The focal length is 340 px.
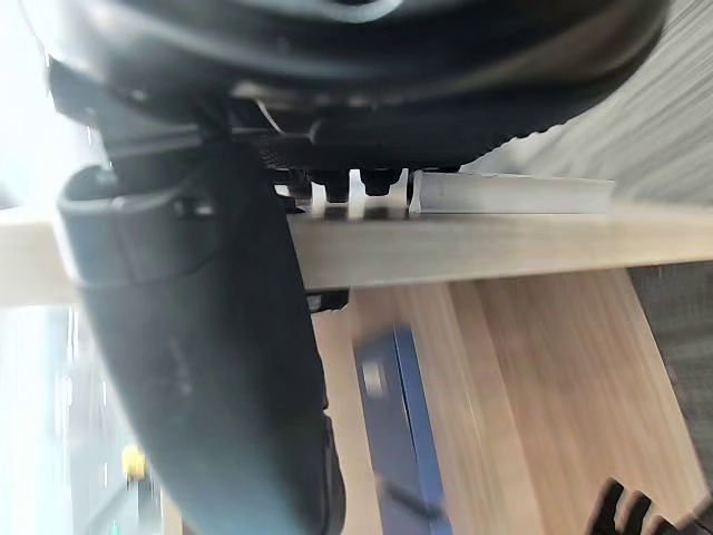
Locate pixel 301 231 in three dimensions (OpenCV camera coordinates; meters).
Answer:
(-0.016, -0.011, 0.090)

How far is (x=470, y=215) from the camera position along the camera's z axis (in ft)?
0.38

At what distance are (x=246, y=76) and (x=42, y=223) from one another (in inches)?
2.17

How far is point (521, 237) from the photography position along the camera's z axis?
118mm

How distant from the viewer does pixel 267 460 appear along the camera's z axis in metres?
0.07

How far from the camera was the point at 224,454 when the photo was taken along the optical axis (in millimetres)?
63

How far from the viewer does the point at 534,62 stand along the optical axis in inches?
1.71

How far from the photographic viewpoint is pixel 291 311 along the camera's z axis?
0.214 feet

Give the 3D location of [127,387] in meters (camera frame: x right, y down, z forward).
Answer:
(-0.037, 0.019, 0.054)

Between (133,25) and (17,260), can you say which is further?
(17,260)

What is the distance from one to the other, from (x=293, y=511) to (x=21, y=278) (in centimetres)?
7.5

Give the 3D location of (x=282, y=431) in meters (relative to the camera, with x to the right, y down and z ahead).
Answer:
(-0.016, 0.031, 0.065)

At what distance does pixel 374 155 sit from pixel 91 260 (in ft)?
0.16

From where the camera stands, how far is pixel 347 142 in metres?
0.06

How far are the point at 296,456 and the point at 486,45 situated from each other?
7.6cm

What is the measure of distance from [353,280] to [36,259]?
71 mm

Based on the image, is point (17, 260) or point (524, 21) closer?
point (524, 21)

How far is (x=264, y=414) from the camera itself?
0.06m

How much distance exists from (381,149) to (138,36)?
0.126 feet

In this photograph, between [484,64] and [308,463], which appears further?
[308,463]

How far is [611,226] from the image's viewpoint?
14.1 cm
